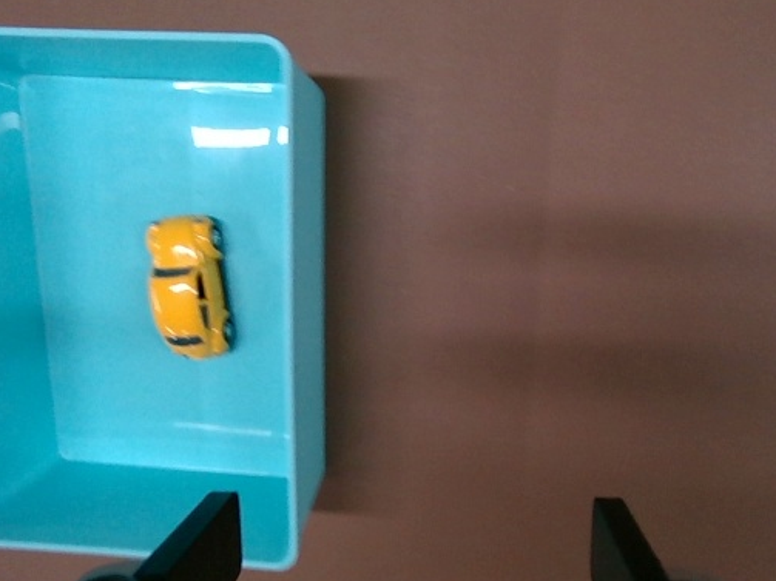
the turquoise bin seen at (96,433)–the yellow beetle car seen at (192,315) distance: 6.3 inches
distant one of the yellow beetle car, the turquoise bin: The turquoise bin
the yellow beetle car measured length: 4.0 inches
